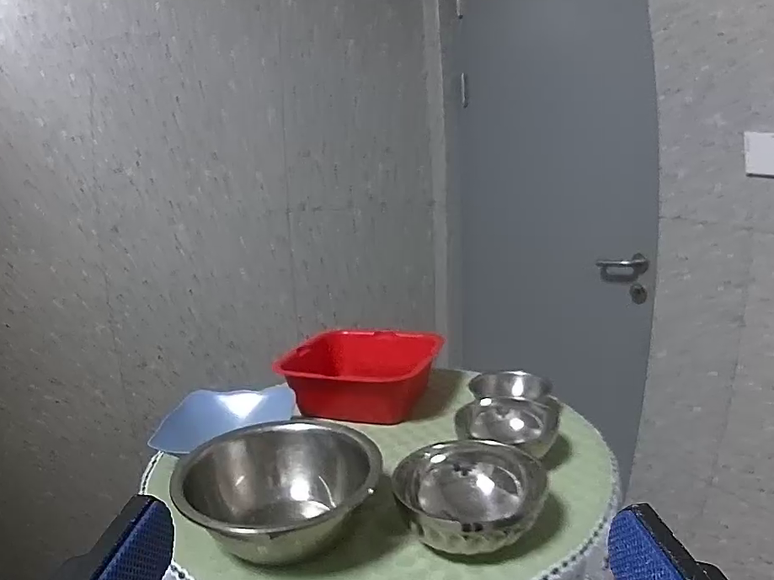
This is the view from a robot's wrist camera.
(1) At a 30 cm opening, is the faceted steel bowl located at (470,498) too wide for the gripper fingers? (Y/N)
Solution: N
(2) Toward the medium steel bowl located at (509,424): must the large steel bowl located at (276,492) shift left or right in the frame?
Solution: right
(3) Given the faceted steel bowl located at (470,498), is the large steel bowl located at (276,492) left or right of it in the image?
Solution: left
